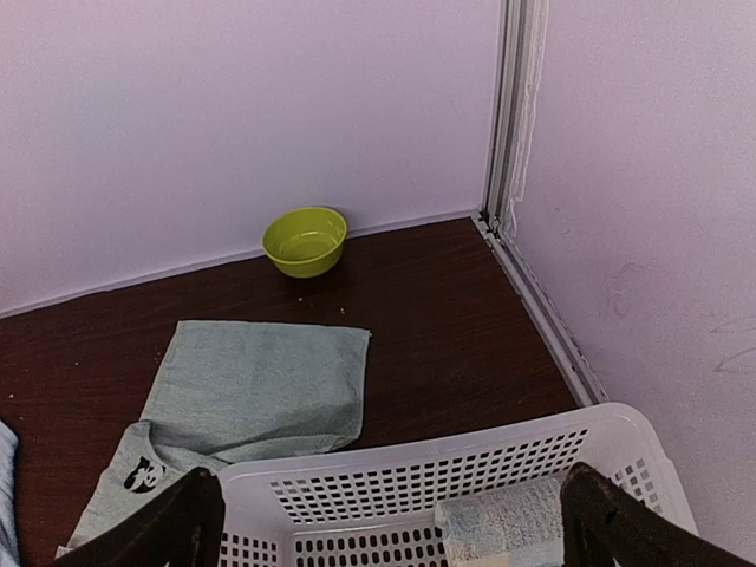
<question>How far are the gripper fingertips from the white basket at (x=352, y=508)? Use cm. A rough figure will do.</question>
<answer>Looks like 25 cm.</answer>
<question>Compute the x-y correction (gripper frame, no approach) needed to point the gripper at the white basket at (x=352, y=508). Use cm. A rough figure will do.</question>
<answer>Go 3 cm to the left and 20 cm down.</answer>
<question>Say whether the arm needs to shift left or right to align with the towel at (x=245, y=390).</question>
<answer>My answer: left.</answer>
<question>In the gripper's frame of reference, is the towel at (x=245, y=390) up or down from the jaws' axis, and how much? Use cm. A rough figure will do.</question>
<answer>In the gripper's own frame, the vertical correction needed to align with the towel at (x=245, y=390) is 19 cm down.</answer>
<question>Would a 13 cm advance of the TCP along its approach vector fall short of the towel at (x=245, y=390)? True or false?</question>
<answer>True</answer>
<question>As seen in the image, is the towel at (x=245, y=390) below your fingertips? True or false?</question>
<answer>False.</answer>
